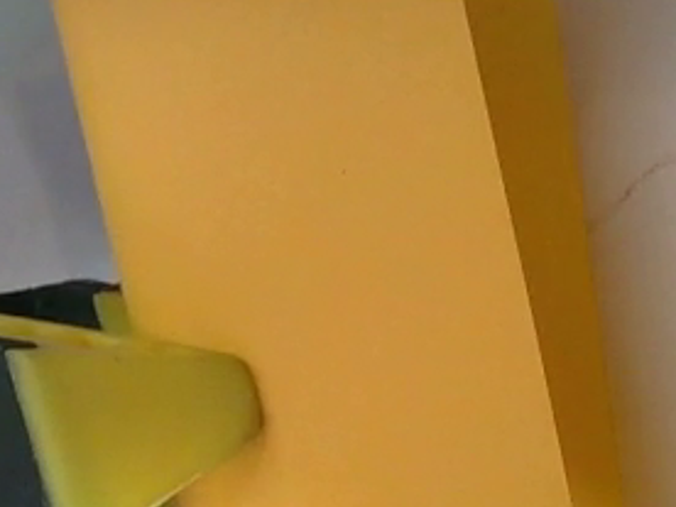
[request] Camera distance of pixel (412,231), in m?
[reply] It's 0.156 m away.
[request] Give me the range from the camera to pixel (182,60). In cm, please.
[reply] The camera is 17.3 cm from pixel (182,60).
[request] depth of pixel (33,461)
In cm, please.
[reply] Around 15.5 cm.
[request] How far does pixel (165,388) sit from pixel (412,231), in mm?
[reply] Roughly 49 mm.
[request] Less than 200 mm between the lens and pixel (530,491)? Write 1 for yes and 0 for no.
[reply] 1
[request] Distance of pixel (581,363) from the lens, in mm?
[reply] 187 mm.
